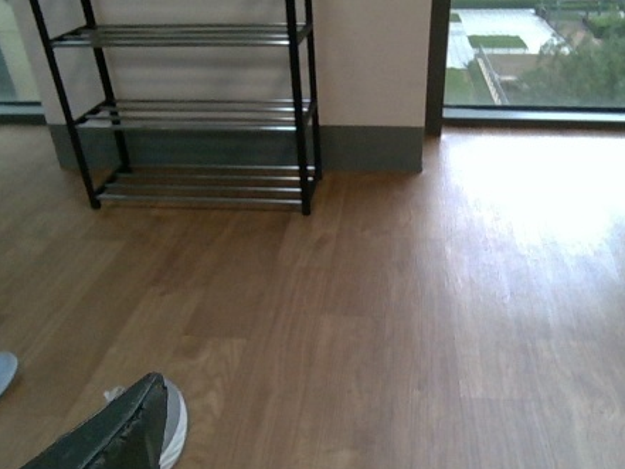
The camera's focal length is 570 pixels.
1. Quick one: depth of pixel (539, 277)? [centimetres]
97.1 centimetres.
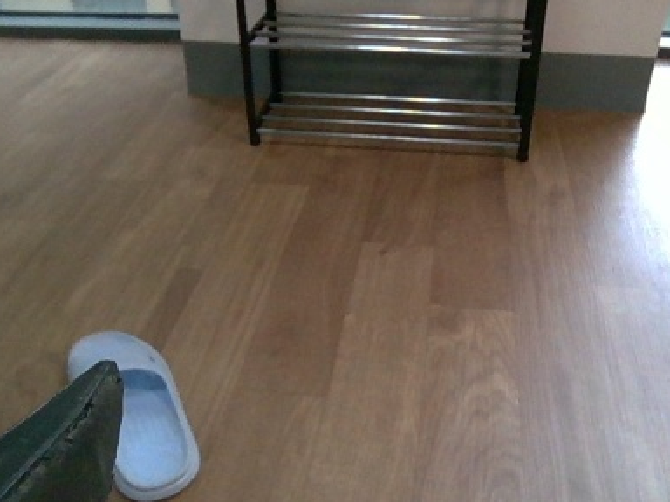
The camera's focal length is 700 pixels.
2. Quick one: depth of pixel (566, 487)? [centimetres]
69.3 centimetres.
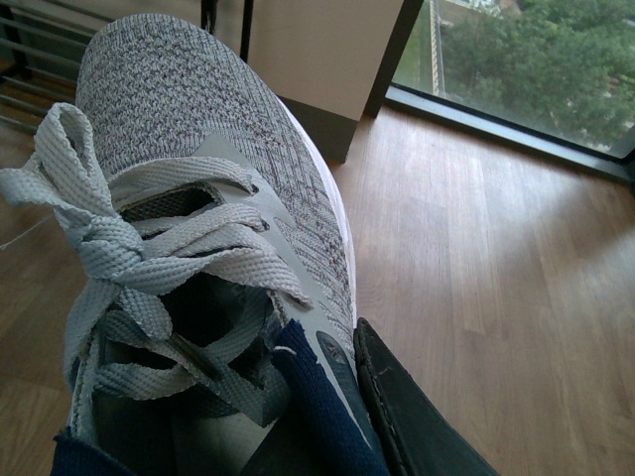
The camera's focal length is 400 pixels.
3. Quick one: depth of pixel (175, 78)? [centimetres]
13.4 centimetres.
